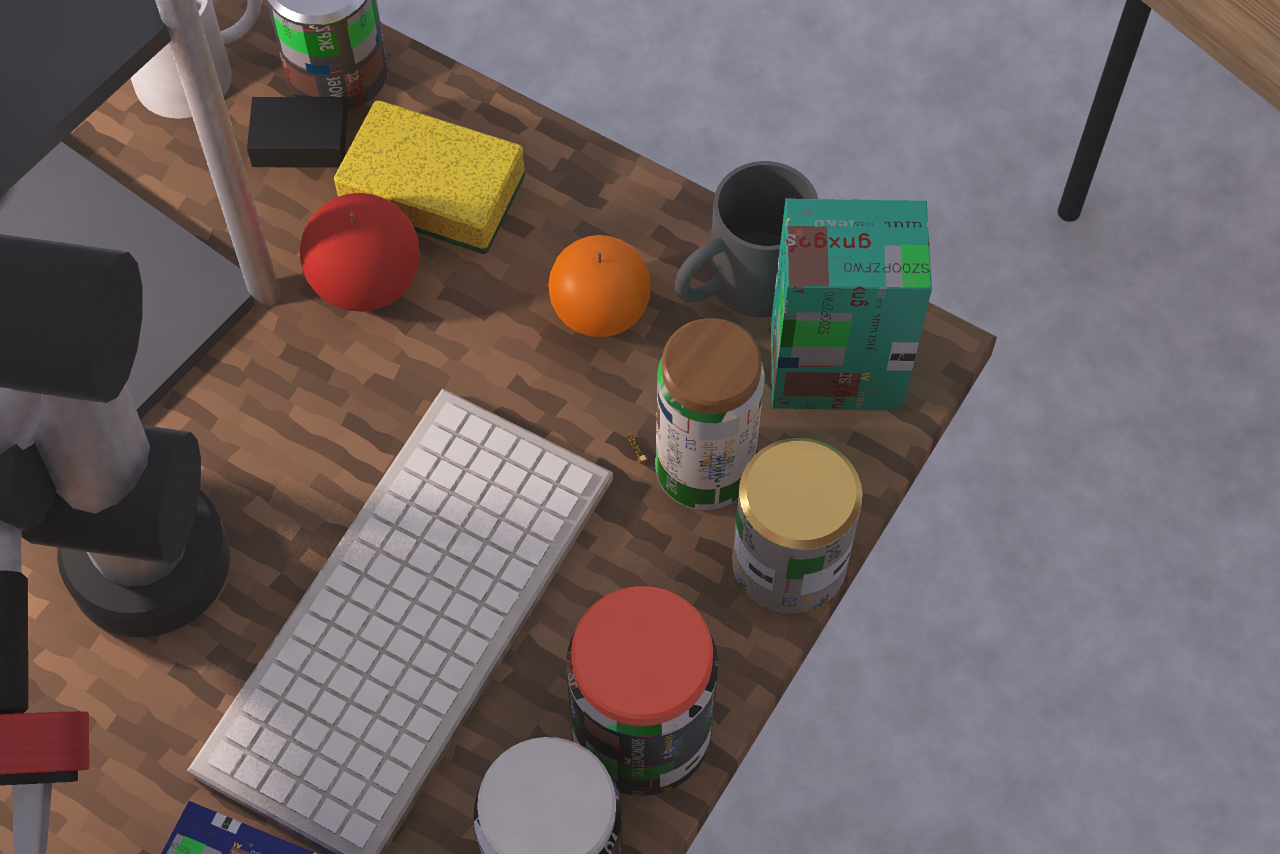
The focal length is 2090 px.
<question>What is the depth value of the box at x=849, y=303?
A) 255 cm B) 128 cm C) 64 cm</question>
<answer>B) 128 cm</answer>
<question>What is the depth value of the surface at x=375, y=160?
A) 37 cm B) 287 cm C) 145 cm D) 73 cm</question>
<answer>C) 145 cm</answer>
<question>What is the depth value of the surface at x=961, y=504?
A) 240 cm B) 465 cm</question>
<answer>A) 240 cm</answer>
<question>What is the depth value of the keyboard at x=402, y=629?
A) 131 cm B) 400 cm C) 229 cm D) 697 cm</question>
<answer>A) 131 cm</answer>
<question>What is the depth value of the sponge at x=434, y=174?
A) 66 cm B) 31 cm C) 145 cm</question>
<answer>C) 145 cm</answer>
